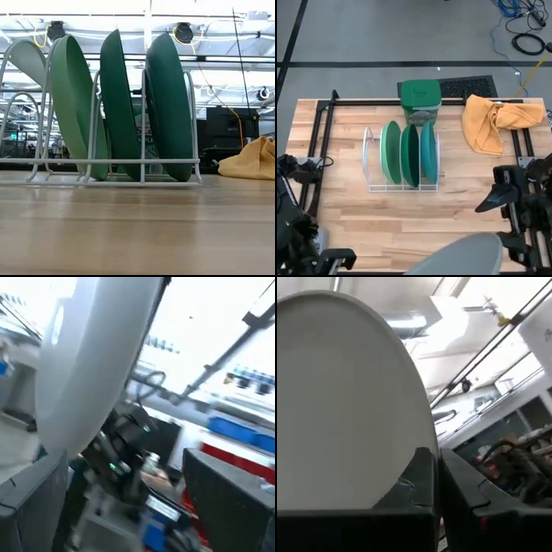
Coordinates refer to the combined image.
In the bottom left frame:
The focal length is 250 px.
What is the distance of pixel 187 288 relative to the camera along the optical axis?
8.658ft

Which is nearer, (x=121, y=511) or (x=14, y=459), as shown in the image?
(x=121, y=511)

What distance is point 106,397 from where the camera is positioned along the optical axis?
0.461 ft

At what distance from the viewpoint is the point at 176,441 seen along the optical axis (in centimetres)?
424.2

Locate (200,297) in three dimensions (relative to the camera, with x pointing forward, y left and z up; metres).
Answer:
(2.720, -0.648, 1.225)

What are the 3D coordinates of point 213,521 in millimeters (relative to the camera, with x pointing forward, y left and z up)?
(86, -25, -35)

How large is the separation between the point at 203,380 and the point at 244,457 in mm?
1169

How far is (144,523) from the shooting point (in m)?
2.491

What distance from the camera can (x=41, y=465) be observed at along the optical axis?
8.2cm

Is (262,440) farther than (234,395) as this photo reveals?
No

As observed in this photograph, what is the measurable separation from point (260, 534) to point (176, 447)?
421.1cm

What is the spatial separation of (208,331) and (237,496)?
140.44 inches

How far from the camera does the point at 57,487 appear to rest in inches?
3.37

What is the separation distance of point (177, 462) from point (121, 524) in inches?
69.41

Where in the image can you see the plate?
[93,368]

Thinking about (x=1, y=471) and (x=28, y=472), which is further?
(x=1, y=471)

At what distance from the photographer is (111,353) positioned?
131 millimetres

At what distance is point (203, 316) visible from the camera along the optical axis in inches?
119.94
